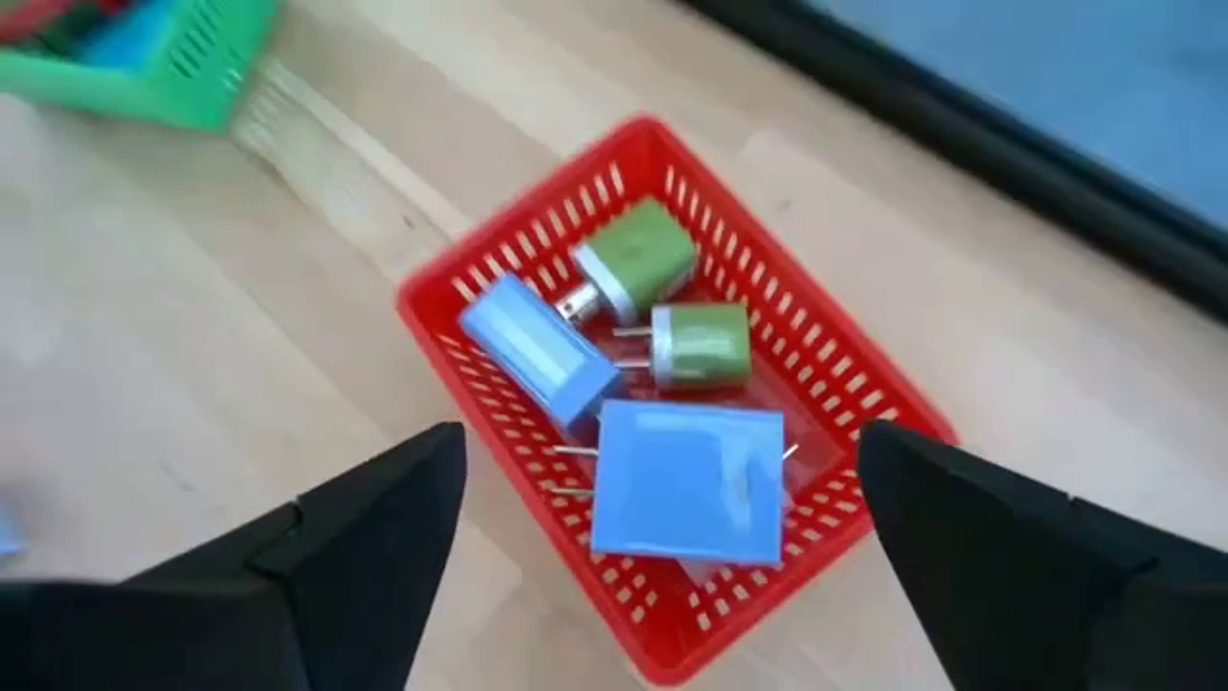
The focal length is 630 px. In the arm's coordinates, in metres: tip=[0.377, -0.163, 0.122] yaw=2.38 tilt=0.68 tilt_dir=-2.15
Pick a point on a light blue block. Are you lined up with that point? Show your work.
Light blue block: at (687, 492)
Spot straight below the gripper: (686, 486)
Gap right in the image ≈ 0.001 m
Gap up in the image ≈ -0.002 m
Image right, in the arm's axes = (cos(yaw), sin(yaw)) = (cos(2.38), sin(2.38)) = (-0.724, 0.690)
Image up, in the arm's axes = (-sin(yaw), cos(yaw)) = (-0.690, -0.724)
Move = gap right * image right + gap up * image up = 0.001 * (-0.724, 0.690) + (-0.002) * (-0.690, -0.724) = (0.001, 0.002) m
New position = tip + move = (0.377, -0.163) + (0.001, 0.002) = (0.378, -0.161) m
Length of the move = sqrt(0.001^2 + 0.002^2) = 0.002 m
Lined up (within 0.02 m)? 0.002 < 0.02, so yes
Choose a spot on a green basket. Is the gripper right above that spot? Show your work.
Green basket: at (181, 93)
Spot straight below the gripper: (686, 486)
Gap right in the image ≈ -0.226 m
Gap up in the image ≈ 0.179 m
Image right, in the arm's axes = (cos(yaw), sin(yaw)) = (cos(2.38), sin(2.38)) = (-0.724, 0.690)
Image up, in the arm's axes = (-sin(yaw), cos(yaw)) = (-0.690, -0.724)
Move = gap right * image right + gap up * image up = -0.226 * (-0.724, 0.690) + 0.179 * (-0.690, -0.724) = (0.040, -0.286) m
New position = tip + move = (0.377, -0.163) + (0.040, -0.286) = (0.417, -0.449) m
Length of the move = sqrt(0.040^2 + (-0.286)^2) = 0.289 m
Lined up (within 0.02 m)? 0.289 >= 0.02, so no
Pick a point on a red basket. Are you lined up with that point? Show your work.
Red basket: at (829, 381)
Spot straight below the gripper: (686, 486)
Gap right in the image ≈ 0.050 m
Gap up in the image ≈ 0.038 m
Image right, in the arm's axes = (cos(yaw), sin(yaw)) = (cos(2.38), sin(2.38)) = (-0.724, 0.690)
Image up, in the arm's axes = (-sin(yaw), cos(yaw)) = (-0.690, -0.724)
Move = gap right * image right + gap up * image up = 0.050 * (-0.724, 0.690) + 0.038 * (-0.690, -0.724) = (-0.062, 0.007) m
New position = tip + move = (0.377, -0.163) + (-0.062, 0.007) = (0.315, -0.156) m
Length of the move = sqrt((-0.062)^2 + 0.007^2) = 0.062 m
Lined up (within 0.02 m)? 0.062 >= 0.02, so no
